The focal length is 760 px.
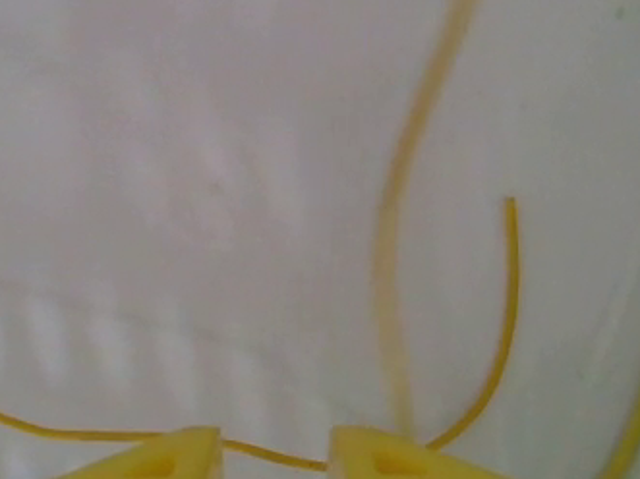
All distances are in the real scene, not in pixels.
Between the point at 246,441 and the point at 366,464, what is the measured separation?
0.085 m

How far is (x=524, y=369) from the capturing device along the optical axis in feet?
0.505

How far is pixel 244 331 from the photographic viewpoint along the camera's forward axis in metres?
0.160

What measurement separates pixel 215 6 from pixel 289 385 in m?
0.080

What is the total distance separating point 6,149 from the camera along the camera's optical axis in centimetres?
16.0

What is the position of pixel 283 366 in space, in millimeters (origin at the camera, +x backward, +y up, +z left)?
(-160, -26, 8)

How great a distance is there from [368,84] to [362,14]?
1.4 cm

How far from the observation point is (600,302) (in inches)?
5.93

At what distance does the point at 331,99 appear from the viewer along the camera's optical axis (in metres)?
0.152

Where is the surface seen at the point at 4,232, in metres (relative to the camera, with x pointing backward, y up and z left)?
(-0.162, 0.001, 0.069)

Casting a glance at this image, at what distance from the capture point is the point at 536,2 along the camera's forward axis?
14.6 cm

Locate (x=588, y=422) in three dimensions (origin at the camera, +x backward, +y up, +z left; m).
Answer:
(-0.154, -0.035, -0.052)

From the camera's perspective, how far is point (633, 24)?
0.144 meters

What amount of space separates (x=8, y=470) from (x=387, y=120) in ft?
0.372

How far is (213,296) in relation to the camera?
160mm

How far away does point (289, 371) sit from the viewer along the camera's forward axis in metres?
0.159

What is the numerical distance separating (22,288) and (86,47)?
55 millimetres
